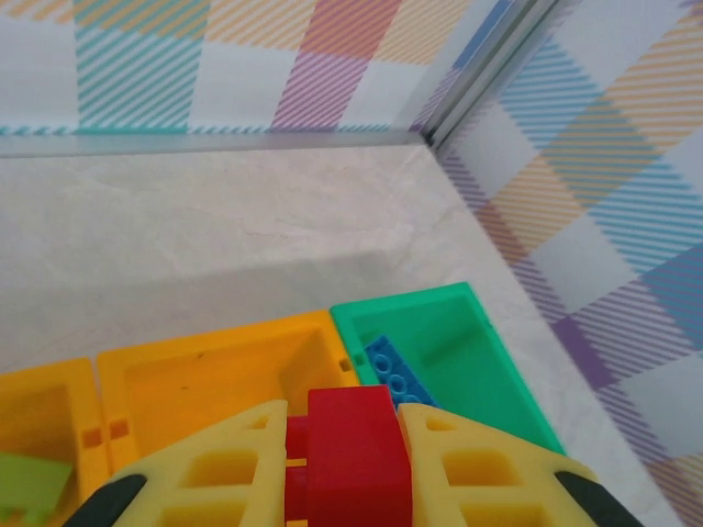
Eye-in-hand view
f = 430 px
<question>is pixel <193, 301> closer than 0.6 m to the camera
Reply YES or NO.</question>
<answer>YES</answer>
<question>Does the camera see pixel <177, 339> from a shorter distance than the green bin at <461, 329>? Reply YES or NO.</question>
<answer>YES</answer>
<question>Depth to pixel <183, 377>, please. Report lengths in metres.</question>
<answer>~0.225 m</answer>
<question>What is the true 3D distance from pixel <509, 315> to the green bin at <461, 329> (metres)?</question>
<answer>~0.150 m</answer>
<question>does the camera sit more than 0.4 m from pixel <73, 303>
Reply YES or NO.</question>
<answer>NO</answer>
<question>How much farther into the scene does pixel <509, 315> lie than pixel <43, 399> (metres)?</question>
<answer>~0.263 m</answer>
